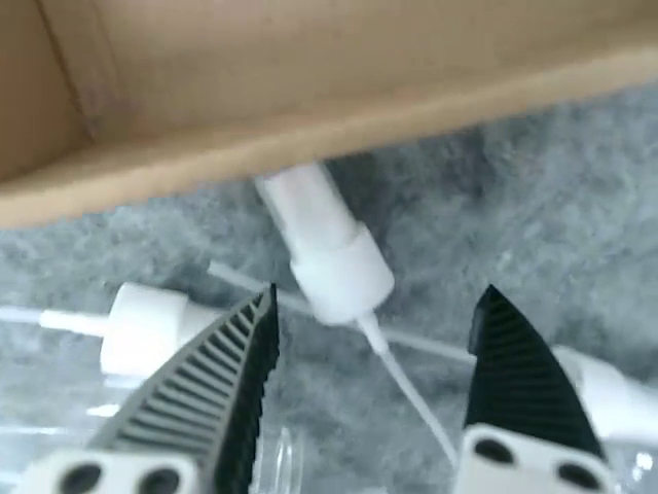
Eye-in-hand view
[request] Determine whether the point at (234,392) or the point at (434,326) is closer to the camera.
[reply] the point at (234,392)
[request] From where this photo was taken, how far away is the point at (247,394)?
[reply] 9.6 centimetres
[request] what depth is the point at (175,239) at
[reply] 12.1 centimetres
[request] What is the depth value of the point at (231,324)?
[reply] 11.0 centimetres
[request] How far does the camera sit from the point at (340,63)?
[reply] 11.4 centimetres
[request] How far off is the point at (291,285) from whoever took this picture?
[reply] 12.7 centimetres
